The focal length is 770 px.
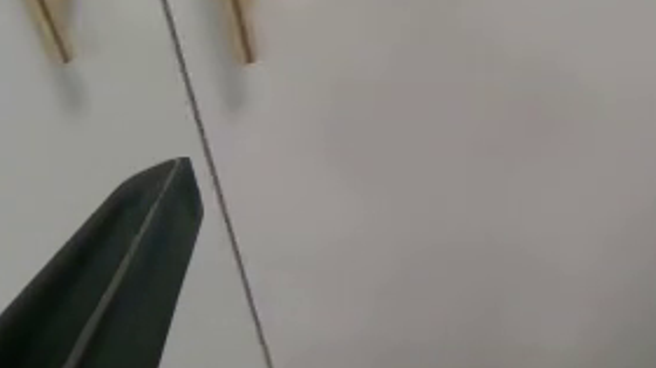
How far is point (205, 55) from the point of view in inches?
13.57

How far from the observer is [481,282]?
42.8cm

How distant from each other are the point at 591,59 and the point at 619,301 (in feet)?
0.564

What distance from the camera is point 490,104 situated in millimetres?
342

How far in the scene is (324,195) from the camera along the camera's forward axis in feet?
1.300

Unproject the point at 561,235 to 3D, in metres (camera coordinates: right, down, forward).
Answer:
(0.124, 0.027, 0.394)

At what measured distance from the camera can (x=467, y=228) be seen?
40.0cm

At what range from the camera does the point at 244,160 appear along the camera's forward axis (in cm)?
38.6

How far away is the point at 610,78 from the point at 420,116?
0.086m

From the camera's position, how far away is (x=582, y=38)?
12.29 inches

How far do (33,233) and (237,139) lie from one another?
0.143m

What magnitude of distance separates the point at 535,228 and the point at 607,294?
0.072 meters

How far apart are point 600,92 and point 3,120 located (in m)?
0.279

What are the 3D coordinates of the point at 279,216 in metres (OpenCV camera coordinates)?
(-0.024, 0.018, 0.410)

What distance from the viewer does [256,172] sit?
390 millimetres

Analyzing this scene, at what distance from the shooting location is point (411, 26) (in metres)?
0.319

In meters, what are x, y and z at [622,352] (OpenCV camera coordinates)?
(0.186, 0.106, 0.461)
